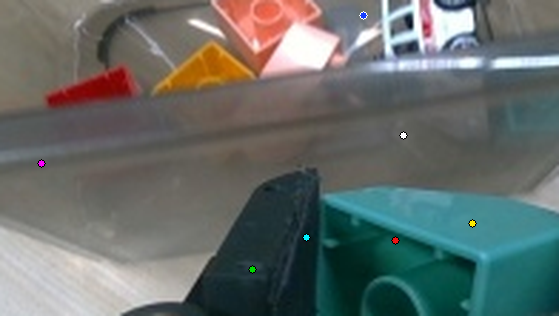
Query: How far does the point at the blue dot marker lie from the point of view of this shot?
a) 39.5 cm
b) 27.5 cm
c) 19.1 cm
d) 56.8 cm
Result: b
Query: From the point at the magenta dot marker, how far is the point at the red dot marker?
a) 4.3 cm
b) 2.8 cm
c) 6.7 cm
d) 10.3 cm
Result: c
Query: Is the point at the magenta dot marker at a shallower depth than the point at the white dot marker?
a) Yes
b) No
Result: a
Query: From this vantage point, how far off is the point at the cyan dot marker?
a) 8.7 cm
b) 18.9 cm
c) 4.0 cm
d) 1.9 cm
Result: a
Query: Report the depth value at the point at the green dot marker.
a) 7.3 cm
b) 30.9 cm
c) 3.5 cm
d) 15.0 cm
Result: a
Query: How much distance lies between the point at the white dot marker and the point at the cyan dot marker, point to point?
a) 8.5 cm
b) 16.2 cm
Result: a
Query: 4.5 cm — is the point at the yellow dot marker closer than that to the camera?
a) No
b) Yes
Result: a
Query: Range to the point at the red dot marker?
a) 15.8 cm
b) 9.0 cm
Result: b
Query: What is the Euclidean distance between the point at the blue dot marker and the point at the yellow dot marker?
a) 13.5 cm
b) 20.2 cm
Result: b
